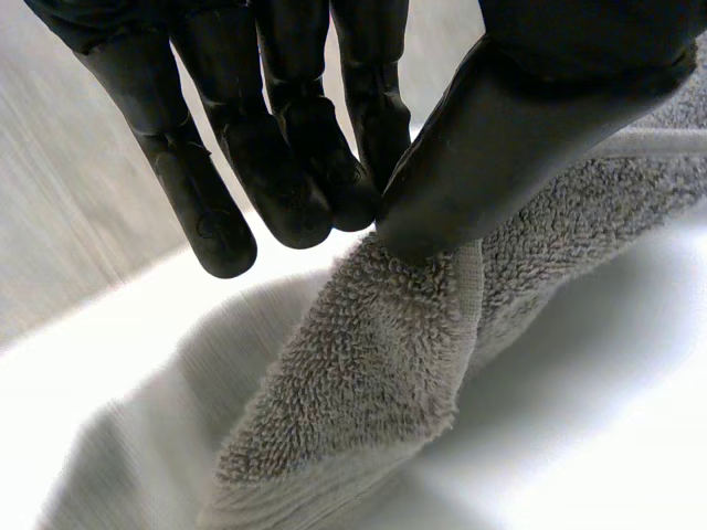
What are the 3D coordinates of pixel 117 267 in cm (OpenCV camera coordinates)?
(-35.7, -0.1, 64.9)

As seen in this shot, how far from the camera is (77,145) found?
601 mm

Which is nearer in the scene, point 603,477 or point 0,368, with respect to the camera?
point 603,477

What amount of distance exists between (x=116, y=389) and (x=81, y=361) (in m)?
0.096

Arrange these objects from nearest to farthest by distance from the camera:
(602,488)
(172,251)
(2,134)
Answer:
(602,488), (2,134), (172,251)

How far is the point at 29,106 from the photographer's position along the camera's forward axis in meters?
0.561

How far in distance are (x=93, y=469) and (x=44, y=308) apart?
333 millimetres

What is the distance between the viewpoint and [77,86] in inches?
23.37

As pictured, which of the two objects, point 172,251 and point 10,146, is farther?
point 172,251

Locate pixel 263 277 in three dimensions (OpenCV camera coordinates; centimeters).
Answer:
(-12.0, 1.2, 57.5)

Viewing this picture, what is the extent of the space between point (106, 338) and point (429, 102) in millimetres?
899

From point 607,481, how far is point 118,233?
2.174 feet

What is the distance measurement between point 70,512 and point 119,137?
0.505m

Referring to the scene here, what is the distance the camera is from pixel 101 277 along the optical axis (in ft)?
2.086

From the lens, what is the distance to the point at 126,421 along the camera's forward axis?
0.401 metres

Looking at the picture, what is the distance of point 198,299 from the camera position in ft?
1.840

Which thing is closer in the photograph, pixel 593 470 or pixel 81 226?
pixel 593 470

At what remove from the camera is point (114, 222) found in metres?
0.640

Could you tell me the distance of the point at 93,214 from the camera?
62.1 centimetres

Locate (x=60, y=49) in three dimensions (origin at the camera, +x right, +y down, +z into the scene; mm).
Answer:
(-396, -296, 578)

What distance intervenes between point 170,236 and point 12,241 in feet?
0.665

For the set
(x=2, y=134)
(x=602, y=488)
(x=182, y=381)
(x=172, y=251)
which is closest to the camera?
(x=602, y=488)

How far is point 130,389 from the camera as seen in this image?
437 mm
